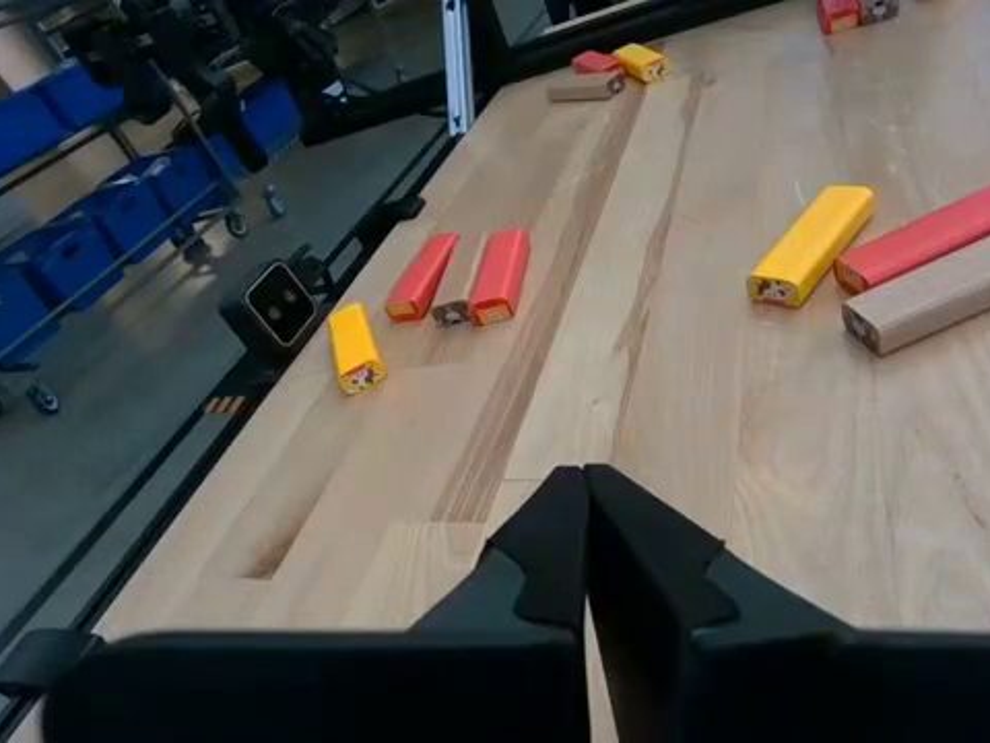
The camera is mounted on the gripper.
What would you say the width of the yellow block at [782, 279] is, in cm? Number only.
2.3
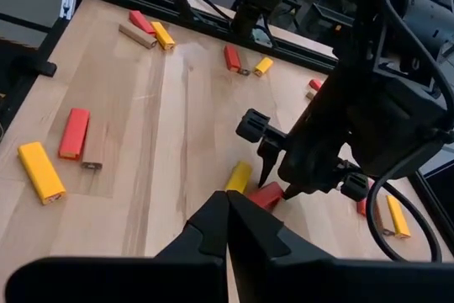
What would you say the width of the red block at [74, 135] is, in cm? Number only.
2.4
